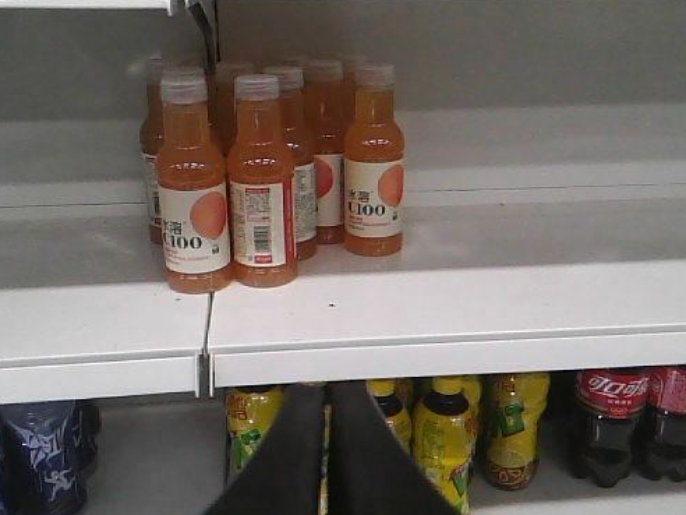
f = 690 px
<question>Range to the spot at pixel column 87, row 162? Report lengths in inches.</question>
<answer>Maybe 32.6 inches.</answer>
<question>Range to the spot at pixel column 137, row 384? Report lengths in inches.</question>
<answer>Maybe 21.9 inches.</answer>
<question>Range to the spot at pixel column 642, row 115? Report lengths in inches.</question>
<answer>Maybe 35.1 inches.</answer>
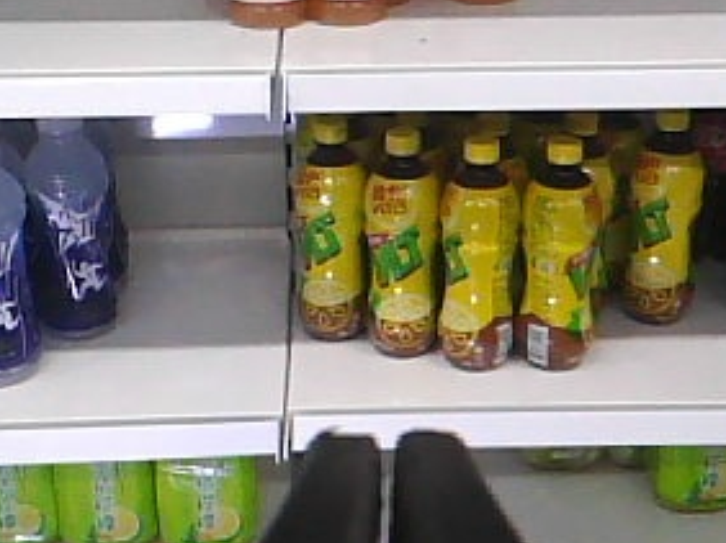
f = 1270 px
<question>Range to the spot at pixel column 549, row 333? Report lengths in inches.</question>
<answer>Maybe 42.9 inches.</answer>
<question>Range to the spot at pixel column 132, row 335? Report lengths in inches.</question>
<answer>Maybe 46.6 inches.</answer>
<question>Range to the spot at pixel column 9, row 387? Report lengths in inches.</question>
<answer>Maybe 43.5 inches.</answer>
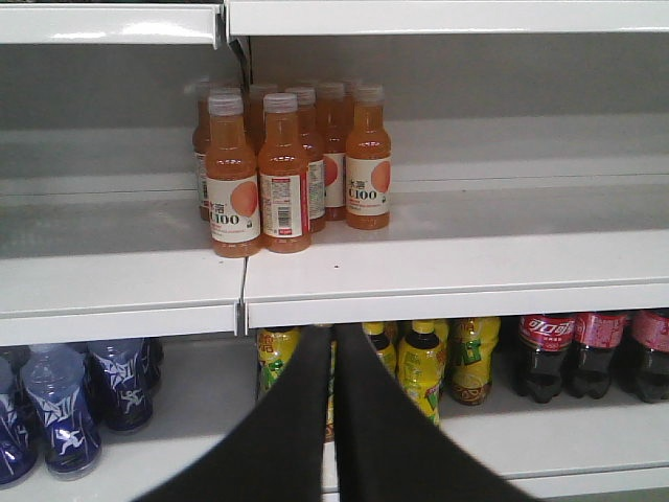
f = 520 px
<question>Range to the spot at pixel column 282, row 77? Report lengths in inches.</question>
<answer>Maybe 31.9 inches.</answer>
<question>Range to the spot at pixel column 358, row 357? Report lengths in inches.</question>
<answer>Maybe 3.9 inches.</answer>
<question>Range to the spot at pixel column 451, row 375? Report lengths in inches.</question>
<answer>Maybe 32.7 inches.</answer>
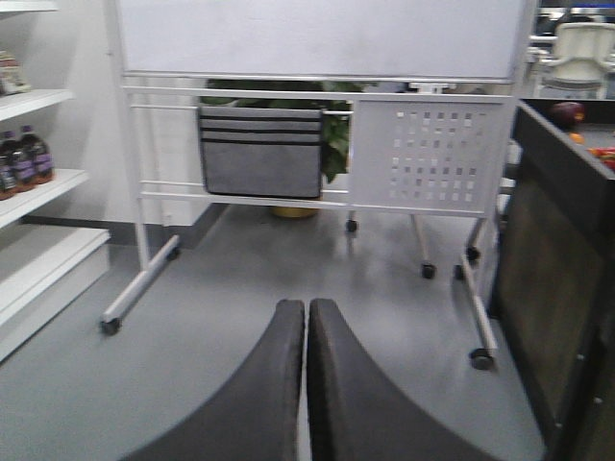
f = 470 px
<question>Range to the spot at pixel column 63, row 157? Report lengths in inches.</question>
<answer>Maybe 81.7 inches.</answer>
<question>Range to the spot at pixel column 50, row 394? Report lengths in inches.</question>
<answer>Maybe 53.1 inches.</answer>
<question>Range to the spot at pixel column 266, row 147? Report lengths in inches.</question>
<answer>Maybe 60.3 inches.</answer>
